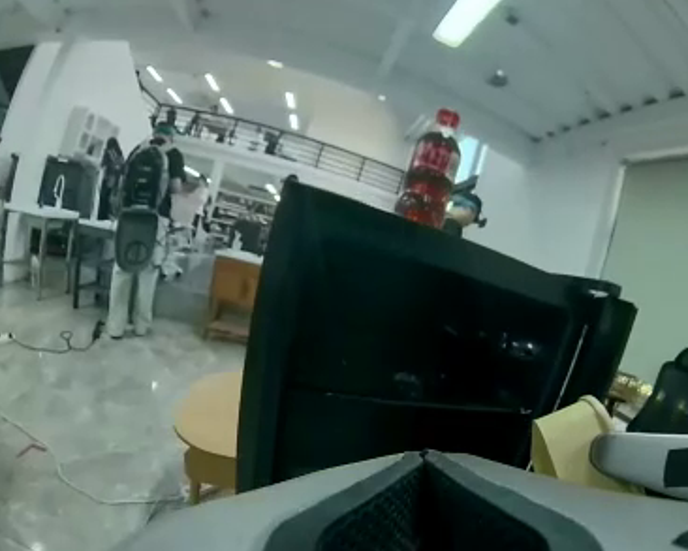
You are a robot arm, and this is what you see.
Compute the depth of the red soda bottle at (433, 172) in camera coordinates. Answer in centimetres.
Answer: It's about 29.5 centimetres away.
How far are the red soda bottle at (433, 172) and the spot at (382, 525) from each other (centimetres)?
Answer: It's about 30.9 centimetres.
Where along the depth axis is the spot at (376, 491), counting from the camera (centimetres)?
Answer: Looks like 6.8 centimetres.
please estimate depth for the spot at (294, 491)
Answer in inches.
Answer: Approximately 2.8 inches.
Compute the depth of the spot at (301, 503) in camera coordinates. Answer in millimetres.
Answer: 65 millimetres from the camera.
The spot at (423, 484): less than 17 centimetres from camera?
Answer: yes
